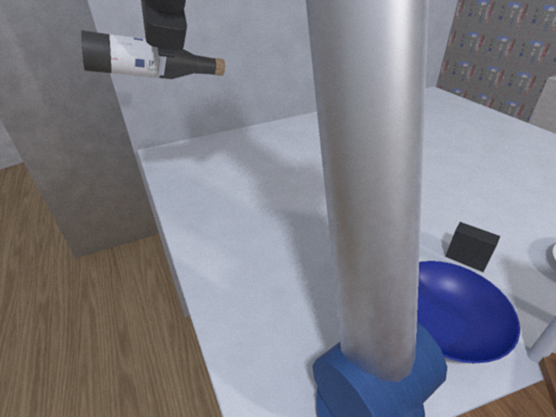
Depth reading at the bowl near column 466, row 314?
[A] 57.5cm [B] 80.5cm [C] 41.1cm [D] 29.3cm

[A] 57.5cm

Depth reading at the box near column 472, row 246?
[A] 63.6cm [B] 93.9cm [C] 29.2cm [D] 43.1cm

[A] 63.6cm

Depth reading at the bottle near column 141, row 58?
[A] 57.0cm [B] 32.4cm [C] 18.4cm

[A] 57.0cm

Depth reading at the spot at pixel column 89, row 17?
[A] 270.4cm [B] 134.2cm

[B] 134.2cm

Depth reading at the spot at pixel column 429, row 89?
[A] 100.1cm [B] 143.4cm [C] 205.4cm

[B] 143.4cm

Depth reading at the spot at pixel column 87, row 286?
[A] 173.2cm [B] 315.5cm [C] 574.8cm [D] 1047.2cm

[A] 173.2cm

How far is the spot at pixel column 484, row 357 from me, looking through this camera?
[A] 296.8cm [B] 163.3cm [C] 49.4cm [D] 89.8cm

[C] 49.4cm

